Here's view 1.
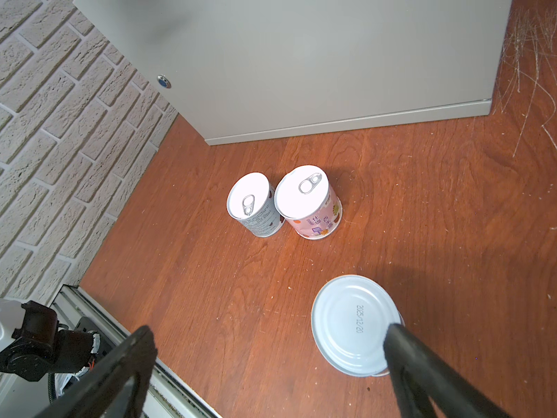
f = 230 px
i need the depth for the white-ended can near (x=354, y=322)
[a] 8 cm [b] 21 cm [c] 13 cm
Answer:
b
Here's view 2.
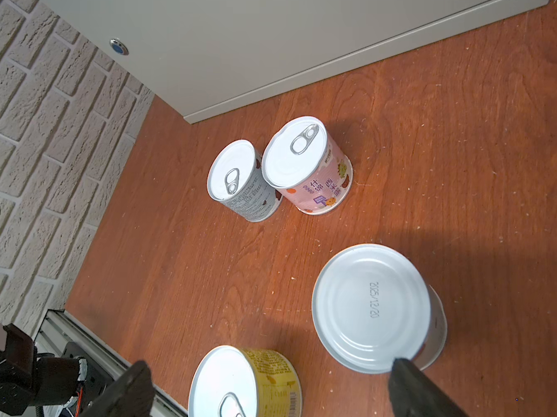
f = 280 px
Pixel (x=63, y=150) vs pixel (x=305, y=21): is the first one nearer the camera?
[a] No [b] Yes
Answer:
a
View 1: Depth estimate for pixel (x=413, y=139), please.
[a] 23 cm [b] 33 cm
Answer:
b
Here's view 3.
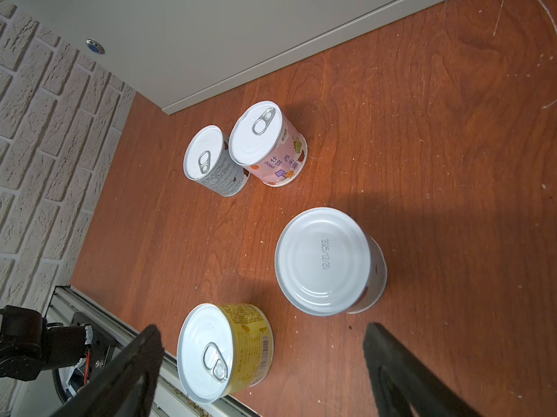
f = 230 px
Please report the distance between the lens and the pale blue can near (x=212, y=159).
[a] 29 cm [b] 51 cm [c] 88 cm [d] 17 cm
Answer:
a
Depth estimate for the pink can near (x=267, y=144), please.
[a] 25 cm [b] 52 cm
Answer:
a
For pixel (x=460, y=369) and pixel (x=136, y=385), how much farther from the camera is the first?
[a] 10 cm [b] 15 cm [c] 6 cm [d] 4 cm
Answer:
a
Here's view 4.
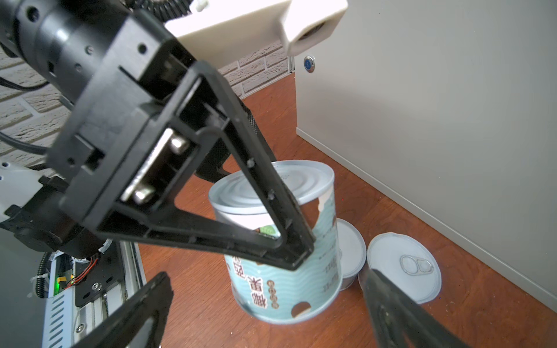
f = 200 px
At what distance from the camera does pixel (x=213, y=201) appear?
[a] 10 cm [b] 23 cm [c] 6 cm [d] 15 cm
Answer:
a
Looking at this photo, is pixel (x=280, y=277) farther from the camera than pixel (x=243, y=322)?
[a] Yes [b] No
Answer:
b
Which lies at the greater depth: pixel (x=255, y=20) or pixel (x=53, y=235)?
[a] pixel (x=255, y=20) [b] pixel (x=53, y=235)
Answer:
b
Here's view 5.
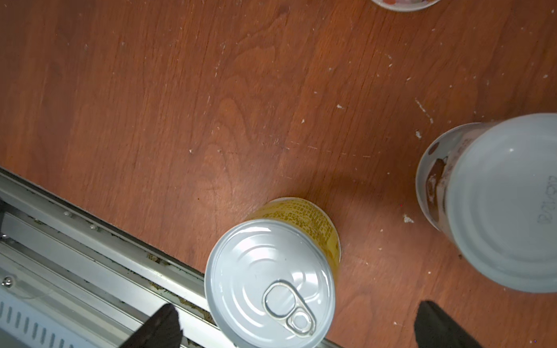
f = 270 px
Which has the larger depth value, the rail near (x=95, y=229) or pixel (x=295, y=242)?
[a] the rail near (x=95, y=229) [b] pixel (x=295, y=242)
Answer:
a
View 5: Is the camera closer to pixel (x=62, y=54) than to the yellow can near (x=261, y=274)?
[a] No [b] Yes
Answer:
a
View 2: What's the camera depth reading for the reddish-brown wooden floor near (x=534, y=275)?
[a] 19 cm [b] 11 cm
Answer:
a
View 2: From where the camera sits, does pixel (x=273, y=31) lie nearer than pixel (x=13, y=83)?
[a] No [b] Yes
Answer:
b
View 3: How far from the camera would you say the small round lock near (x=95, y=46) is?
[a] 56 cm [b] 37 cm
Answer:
b
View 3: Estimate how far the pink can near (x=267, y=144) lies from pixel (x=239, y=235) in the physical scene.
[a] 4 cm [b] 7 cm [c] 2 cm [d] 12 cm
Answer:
d
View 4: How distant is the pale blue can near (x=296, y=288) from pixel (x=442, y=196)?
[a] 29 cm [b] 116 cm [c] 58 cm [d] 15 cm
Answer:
a
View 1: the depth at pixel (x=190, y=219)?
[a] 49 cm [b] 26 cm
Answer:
a
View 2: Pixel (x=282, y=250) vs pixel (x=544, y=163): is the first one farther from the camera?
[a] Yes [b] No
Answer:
a
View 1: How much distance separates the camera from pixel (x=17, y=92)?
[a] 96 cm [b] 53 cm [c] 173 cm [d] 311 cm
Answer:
b
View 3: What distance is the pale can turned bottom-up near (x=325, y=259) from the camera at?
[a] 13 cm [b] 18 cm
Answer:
b
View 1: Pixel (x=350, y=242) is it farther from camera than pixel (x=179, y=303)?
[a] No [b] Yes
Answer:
a
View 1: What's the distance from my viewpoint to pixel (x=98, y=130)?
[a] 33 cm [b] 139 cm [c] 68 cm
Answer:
c
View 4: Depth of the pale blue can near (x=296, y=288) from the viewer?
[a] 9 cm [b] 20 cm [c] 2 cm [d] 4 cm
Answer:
a
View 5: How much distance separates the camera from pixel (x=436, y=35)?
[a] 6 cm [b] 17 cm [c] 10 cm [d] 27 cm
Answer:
b
